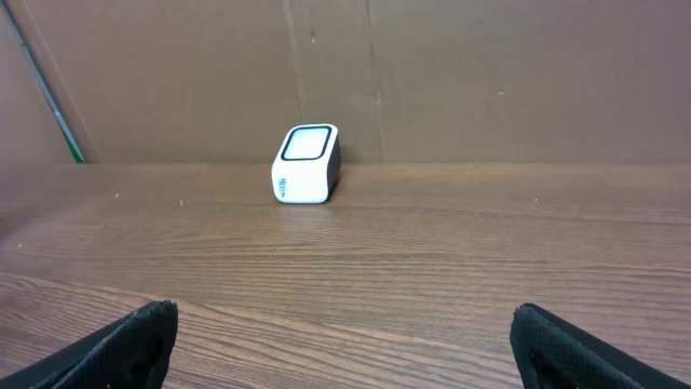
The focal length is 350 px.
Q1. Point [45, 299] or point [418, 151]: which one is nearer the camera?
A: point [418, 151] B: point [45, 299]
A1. B

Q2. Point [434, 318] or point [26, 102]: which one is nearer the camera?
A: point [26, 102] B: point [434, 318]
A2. B

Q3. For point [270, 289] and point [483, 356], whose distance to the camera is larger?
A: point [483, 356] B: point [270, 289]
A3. B

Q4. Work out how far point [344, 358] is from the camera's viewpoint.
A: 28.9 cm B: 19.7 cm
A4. A

